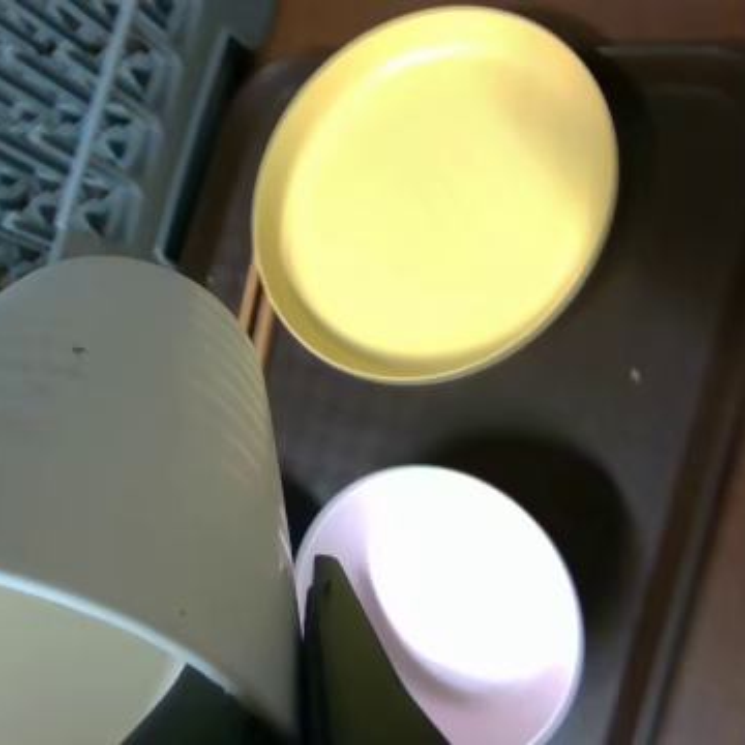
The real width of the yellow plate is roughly 18.9cm.
